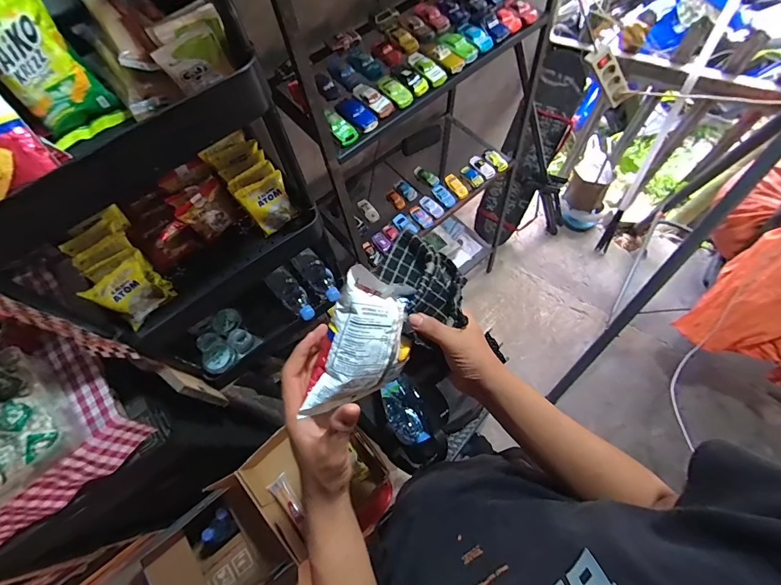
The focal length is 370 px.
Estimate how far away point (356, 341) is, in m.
0.31
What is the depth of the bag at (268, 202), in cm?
71.1
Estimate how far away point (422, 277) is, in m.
0.38
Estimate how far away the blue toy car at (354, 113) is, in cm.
64.9
